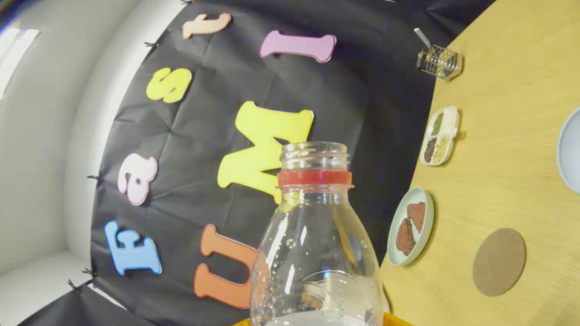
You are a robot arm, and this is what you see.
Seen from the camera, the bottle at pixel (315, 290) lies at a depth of 8.1 centimetres.
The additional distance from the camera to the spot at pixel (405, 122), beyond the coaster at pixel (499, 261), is 54.8 centimetres.
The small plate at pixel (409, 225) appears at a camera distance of 58.1 centimetres.
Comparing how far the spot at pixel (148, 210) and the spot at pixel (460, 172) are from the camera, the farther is the spot at pixel (148, 210).
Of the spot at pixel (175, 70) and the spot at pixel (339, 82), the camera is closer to the spot at pixel (339, 82).
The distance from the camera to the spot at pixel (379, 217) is 74.7 centimetres.
